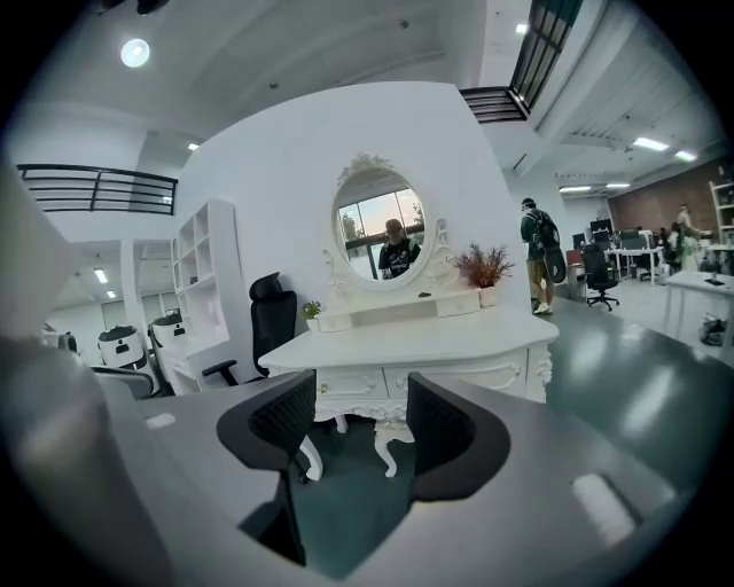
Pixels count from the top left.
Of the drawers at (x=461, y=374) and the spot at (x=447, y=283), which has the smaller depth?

drawers at (x=461, y=374)

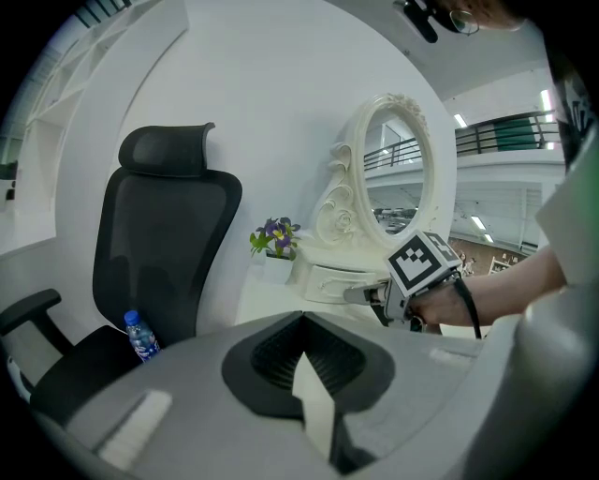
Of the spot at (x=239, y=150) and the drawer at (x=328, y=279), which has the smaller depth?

drawer at (x=328, y=279)

